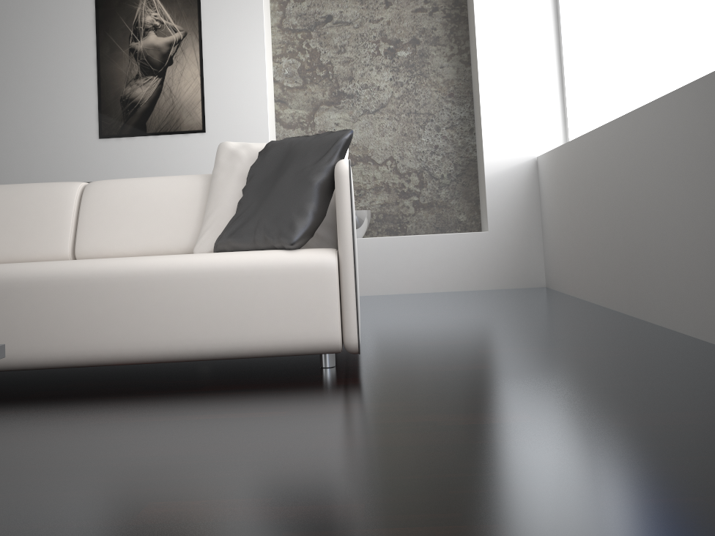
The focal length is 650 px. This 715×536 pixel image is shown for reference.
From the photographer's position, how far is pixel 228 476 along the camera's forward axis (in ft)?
3.96

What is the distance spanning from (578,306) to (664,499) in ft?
7.70

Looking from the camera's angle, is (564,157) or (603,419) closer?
(603,419)

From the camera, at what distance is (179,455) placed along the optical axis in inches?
52.5

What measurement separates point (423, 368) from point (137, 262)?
939 millimetres

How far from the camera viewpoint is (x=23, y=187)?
8.67ft

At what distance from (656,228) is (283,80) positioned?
296 cm

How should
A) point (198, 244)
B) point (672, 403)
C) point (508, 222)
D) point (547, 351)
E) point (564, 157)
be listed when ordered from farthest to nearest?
point (508, 222), point (564, 157), point (198, 244), point (547, 351), point (672, 403)

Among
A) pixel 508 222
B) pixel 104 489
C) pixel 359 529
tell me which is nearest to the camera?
pixel 359 529

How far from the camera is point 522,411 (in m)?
1.51

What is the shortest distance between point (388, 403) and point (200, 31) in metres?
3.52

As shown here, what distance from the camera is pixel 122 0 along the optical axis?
170 inches

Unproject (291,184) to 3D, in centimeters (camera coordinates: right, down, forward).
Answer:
(-22, -28, 217)

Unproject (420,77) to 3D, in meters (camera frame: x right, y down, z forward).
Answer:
(0.45, -1.37, 4.56)

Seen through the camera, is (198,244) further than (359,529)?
Yes

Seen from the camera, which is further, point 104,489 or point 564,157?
point 564,157

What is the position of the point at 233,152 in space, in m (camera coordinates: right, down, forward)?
(-0.50, -0.47, 2.58)

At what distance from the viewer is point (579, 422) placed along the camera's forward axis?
141cm

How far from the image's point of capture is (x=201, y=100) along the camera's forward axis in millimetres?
4345

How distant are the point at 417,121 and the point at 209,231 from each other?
251 cm

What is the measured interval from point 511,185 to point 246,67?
78.1 inches

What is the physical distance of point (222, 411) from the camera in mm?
1650

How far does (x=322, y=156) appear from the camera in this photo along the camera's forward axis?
2132 mm
